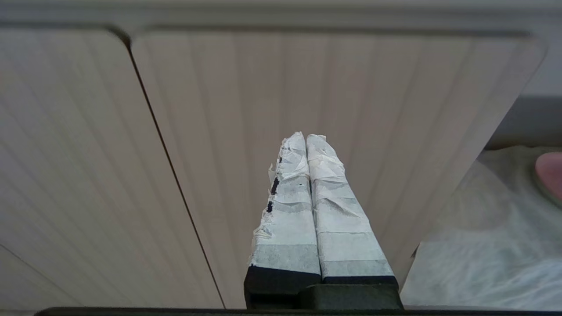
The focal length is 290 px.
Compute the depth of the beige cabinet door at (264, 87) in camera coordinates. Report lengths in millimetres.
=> 307 millimetres
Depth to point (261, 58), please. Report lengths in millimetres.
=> 285 millimetres
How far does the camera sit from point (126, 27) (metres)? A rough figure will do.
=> 0.27 metres
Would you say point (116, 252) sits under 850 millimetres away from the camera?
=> Yes
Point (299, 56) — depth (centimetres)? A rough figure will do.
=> 28 centimetres
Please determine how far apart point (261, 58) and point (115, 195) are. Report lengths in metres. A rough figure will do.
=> 0.32 metres
